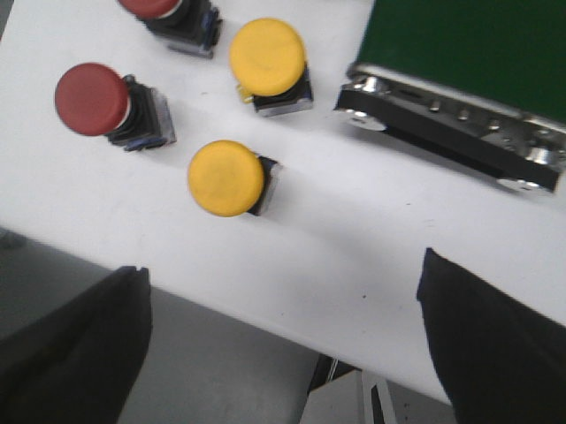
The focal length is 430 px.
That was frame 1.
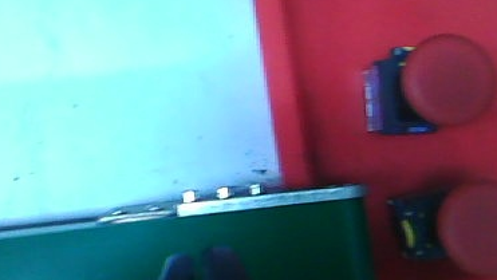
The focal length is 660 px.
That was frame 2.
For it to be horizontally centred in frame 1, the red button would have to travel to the right.
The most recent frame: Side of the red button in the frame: right.
